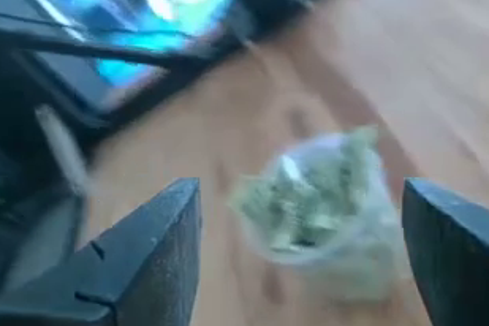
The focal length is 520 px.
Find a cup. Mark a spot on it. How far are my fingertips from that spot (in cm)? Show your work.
Where the fingertips would meet: at (308, 196), depth ~ 10.9 cm
Cup: at (318, 212), depth ~ 34.2 cm
Ahead = object depth - fingertip depth = 34.2 - 10.9 = 23.3 cm
Right of the fingertips ~ 3.0 cm
Down from the fingertips ~ 5.0 cm
Distance = sqrt(ahead**2 + right**2 + down**2) = sqrt(23.3**2 + 3.0**2 + 5.0**2) = 24.0 cm
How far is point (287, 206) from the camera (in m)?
0.353
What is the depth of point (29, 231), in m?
0.756
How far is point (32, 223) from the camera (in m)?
0.770
